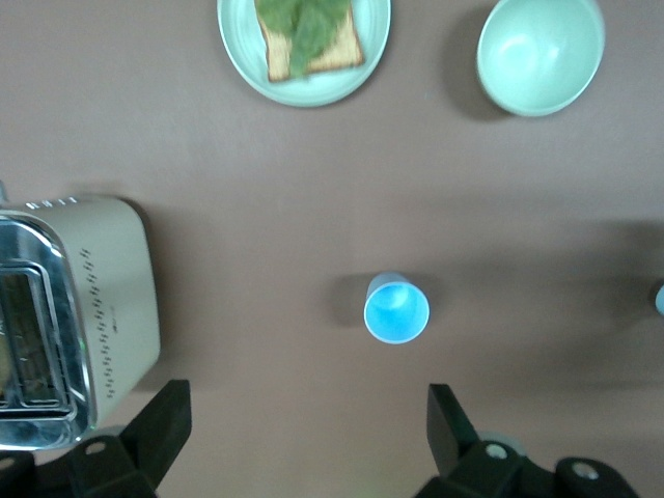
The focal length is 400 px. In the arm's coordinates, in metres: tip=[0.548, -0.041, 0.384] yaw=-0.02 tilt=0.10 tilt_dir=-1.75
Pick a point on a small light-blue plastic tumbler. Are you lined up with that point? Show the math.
Small light-blue plastic tumbler: at (396, 310)
Where the gripper would land: (331, 246)
Error right in the image: about 0.087 m
Error up in the image: about -0.089 m
Image right, in the arm's axes = (cos(yaw), sin(yaw)) = (cos(-0.02), sin(-0.02)) = (1.000, -0.020)
Image up, in the arm's axes = (-sin(yaw), cos(yaw)) = (0.020, 1.000)
Move = error right * image right + error up * image up = 0.087 * (1.000, -0.020) + (-0.089) * (0.020, 1.000) = (0.085, -0.091) m
Goal = tip + move = (0.548, -0.041) + (0.085, -0.091) = (0.633, -0.132) m
Distance to move = sqrt(0.085^2 + (-0.091)^2) = 0.125 m
Lined up (within 0.02 m)? 0.125 >= 0.02, so no
